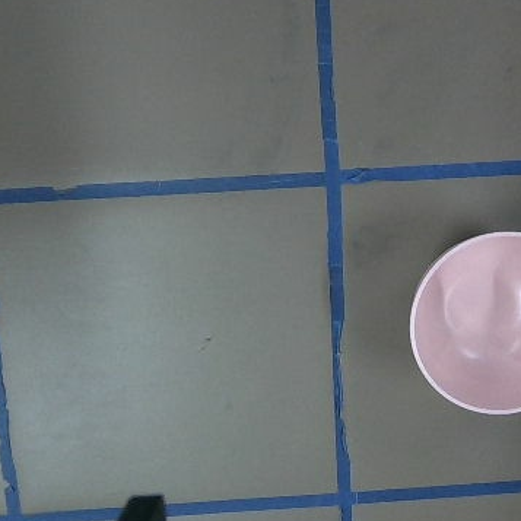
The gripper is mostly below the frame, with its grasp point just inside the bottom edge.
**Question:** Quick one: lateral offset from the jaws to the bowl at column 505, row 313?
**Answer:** Right by 11.7 centimeters

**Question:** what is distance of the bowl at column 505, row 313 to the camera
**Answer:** Around 47.7 centimeters

